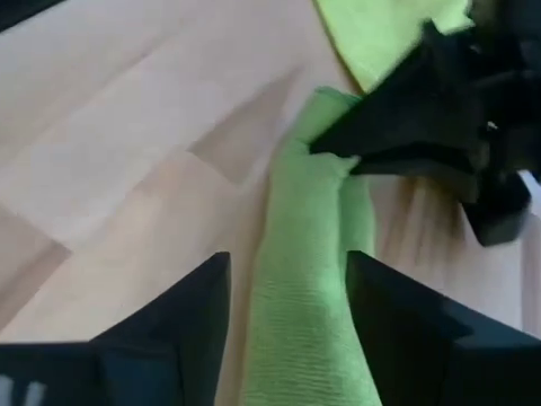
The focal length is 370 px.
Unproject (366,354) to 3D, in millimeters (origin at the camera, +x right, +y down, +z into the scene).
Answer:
(24, 37, 91)

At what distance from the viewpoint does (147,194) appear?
0.158 m

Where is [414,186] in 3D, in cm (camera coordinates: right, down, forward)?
(9.2, -1.0, 23.9)

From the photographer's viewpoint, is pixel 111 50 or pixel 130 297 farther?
pixel 111 50

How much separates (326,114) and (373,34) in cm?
15.0

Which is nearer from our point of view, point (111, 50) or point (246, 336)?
point (246, 336)

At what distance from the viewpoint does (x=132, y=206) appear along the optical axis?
0.153 m

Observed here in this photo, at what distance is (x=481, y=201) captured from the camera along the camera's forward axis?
20.3 centimetres

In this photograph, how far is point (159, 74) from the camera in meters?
0.192

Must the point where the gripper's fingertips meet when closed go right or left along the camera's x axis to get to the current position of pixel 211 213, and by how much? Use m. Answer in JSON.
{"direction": "left", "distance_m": 0.032}

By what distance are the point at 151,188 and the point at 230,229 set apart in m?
0.040

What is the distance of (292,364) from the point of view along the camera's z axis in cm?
13.1

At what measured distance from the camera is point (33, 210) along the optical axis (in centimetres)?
13.5

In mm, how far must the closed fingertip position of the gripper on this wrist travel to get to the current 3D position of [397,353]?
41

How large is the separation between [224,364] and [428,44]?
167 mm

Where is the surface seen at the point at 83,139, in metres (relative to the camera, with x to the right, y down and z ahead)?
(-0.083, -0.028, 0.157)

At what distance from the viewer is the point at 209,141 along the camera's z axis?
186 mm

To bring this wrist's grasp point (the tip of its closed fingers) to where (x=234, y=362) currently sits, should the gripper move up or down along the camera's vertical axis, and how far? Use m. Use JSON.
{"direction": "down", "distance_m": 0.043}

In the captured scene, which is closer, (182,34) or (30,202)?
(30,202)

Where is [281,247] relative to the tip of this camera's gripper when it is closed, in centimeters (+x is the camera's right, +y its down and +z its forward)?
(-0.1, 0.0, 5.0)

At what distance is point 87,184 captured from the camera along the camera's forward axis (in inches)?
5.85

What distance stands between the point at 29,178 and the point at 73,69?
0.209ft

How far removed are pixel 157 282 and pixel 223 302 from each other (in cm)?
6.2

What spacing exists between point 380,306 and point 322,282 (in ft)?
0.219

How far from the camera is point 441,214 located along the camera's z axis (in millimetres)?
237
